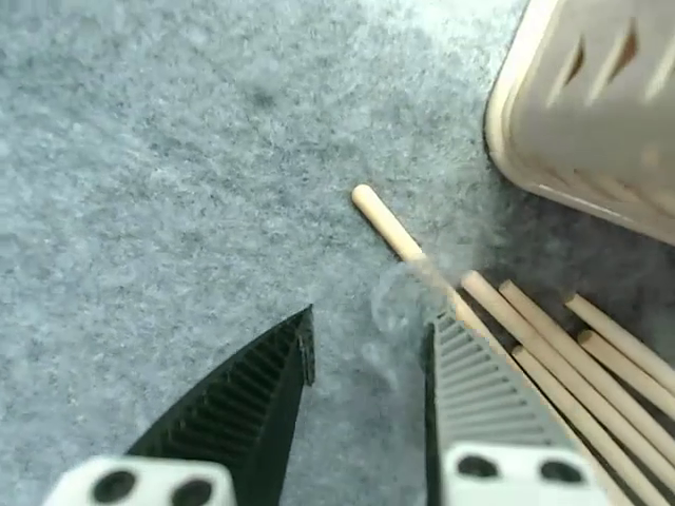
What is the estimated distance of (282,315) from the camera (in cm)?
13.8

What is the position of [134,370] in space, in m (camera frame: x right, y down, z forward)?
(-0.060, 0.035, 0.140)

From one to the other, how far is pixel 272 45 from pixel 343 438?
0.379ft

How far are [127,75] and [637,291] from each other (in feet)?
0.51

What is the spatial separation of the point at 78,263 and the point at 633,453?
17.9cm

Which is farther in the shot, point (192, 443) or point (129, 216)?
point (129, 216)

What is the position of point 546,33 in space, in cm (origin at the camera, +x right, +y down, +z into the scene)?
(5.1, -5.3, 11.6)

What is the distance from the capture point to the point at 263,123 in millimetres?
125

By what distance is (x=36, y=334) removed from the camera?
13.7 centimetres

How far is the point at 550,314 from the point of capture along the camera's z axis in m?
0.14

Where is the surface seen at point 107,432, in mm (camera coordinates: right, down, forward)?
(-70, 55, 145)

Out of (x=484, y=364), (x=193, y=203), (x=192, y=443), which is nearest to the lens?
(x=192, y=443)

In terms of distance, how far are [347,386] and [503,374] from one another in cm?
5.5

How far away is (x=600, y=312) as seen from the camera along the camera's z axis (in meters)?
0.14

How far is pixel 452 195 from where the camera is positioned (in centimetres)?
13.2

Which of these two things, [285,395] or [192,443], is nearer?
[192,443]

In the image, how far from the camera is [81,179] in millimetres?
127

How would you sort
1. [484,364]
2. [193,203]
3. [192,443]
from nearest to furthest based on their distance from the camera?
[192,443] → [484,364] → [193,203]

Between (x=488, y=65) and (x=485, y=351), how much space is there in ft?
0.24

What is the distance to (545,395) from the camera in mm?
145

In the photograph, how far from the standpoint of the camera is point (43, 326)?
136mm

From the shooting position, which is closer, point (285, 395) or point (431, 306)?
point (285, 395)

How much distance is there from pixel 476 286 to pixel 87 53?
0.12 meters
